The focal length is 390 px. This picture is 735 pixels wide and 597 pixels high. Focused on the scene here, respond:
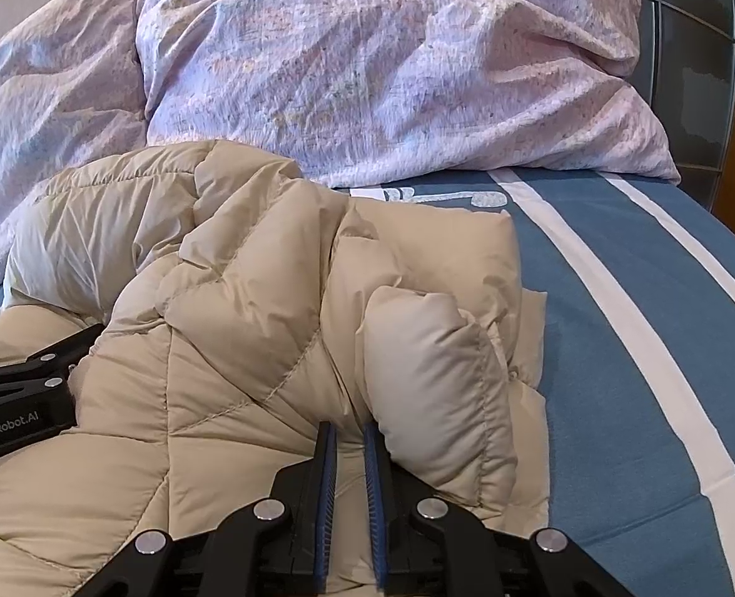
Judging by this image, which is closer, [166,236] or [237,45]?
[166,236]

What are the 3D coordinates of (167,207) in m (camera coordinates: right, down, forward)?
(-0.077, -0.037, 0.133)

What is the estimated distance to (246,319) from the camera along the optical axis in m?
0.11

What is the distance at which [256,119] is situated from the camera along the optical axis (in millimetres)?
312

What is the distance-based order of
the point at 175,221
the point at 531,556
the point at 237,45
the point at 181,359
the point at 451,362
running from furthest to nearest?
the point at 237,45 > the point at 175,221 > the point at 181,359 > the point at 451,362 > the point at 531,556

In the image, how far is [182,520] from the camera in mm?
89

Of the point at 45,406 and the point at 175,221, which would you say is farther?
the point at 175,221

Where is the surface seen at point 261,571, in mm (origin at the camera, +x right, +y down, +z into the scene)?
(-20, 52, 59)

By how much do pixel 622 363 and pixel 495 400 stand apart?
118 mm

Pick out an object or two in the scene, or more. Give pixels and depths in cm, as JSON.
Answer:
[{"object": "bed", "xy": [635, 320], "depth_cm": 17.9}]

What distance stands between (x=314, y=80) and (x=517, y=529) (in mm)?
334

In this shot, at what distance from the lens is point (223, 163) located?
0.14 metres

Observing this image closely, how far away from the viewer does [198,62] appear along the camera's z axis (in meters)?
0.29

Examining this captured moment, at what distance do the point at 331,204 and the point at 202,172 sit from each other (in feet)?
0.17

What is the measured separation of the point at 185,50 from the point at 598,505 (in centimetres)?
44.4

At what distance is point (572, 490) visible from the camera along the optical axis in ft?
0.38

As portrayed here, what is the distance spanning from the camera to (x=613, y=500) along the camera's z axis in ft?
0.36

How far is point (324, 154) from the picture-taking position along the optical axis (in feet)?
1.07
